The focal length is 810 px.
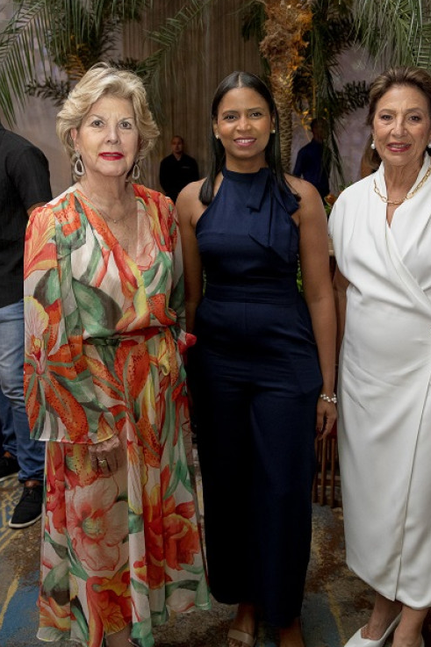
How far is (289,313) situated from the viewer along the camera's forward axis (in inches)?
91.2

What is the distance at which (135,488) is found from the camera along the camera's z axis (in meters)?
2.23

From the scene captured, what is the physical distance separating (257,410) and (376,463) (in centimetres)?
38

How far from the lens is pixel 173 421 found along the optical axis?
7.62 feet

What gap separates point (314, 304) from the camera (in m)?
2.40

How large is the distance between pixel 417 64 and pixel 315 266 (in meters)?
1.66

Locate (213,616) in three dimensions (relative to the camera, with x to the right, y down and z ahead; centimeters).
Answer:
(-1, 103, 287)

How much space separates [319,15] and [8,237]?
12.3ft

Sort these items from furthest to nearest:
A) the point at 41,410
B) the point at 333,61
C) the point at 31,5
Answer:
1. the point at 333,61
2. the point at 31,5
3. the point at 41,410

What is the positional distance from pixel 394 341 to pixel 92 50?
7929mm

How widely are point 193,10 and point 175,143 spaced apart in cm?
559

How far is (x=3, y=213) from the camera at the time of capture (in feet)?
11.1

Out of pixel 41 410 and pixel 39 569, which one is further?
pixel 39 569

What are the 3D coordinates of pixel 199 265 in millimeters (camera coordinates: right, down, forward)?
(-47, -174, 2426)

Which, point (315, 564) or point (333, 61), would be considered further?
point (333, 61)

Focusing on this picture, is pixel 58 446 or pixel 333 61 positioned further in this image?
pixel 333 61

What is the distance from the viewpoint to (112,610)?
233 centimetres

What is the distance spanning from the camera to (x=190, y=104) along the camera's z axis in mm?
10909

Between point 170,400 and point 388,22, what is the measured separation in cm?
231

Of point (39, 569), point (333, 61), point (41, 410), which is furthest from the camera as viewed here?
point (333, 61)

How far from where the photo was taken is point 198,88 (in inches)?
429

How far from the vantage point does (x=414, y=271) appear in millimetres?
2199

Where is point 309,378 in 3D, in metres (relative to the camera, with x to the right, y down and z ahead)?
(0.27, 0.16, 2.34)
